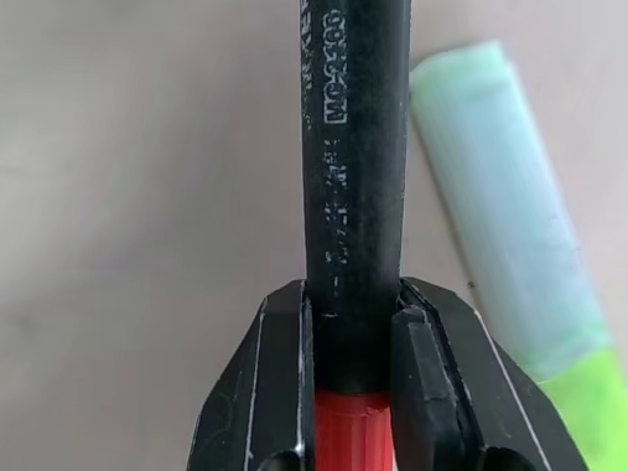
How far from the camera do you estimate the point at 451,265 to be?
12.3cm

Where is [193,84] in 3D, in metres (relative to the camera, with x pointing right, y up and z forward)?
(-0.026, 0.032, 0.105)

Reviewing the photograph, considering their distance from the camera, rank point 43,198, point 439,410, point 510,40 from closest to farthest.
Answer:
point 439,410 → point 43,198 → point 510,40

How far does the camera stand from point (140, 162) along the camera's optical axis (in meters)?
0.10

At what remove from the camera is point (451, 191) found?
12.5 cm

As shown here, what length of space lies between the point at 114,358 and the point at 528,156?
0.11m

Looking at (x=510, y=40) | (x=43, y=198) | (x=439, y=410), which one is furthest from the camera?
(x=510, y=40)

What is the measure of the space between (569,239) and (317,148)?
0.09 metres

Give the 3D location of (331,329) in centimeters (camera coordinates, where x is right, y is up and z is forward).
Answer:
(0.3, -1.6, 8.2)

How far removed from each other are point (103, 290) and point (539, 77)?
0.12 metres

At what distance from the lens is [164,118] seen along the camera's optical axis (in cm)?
10.4

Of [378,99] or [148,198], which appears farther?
[148,198]

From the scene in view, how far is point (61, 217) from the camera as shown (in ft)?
0.32

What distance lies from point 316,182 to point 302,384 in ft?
0.10

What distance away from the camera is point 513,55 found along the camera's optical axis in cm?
13.4

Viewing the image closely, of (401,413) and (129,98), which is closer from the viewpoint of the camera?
(401,413)

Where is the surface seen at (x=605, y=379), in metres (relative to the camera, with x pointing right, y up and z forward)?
(0.077, -0.038, 0.129)

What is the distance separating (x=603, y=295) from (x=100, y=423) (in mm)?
128

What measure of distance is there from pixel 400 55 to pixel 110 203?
0.07 metres

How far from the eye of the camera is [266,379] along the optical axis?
0.212ft

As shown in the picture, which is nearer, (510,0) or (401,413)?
(401,413)

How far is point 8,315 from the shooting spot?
3.70 inches

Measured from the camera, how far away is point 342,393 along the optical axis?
0.09 meters
